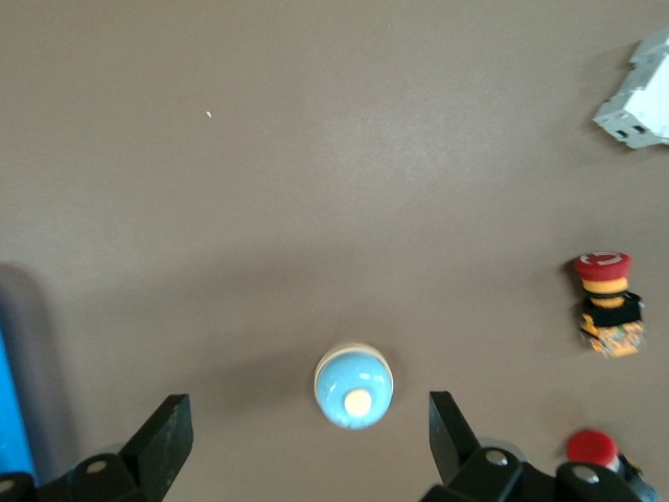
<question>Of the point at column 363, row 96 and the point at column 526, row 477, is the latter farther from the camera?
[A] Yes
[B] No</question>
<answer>B</answer>
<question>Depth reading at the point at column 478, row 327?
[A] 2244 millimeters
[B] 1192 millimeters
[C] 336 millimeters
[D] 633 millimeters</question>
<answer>C</answer>
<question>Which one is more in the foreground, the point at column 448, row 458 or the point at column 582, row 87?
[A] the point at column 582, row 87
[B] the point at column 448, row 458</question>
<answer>B</answer>
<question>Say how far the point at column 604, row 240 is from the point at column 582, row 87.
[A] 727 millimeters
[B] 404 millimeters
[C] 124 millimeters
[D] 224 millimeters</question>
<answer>C</answer>
